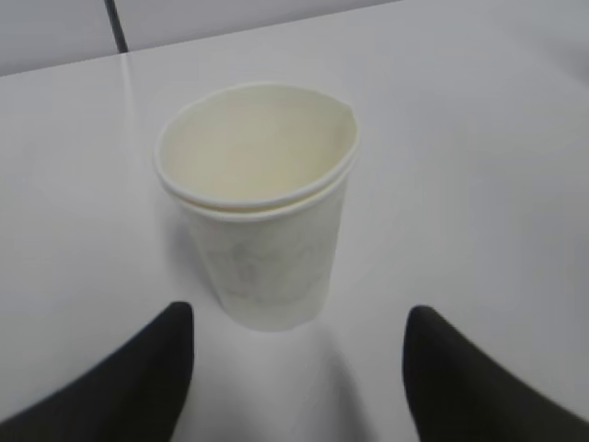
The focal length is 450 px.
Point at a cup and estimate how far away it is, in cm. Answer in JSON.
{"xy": [256, 244], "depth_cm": 13.3}
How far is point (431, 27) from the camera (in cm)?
42.5
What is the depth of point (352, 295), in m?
0.200
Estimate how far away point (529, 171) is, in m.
0.260
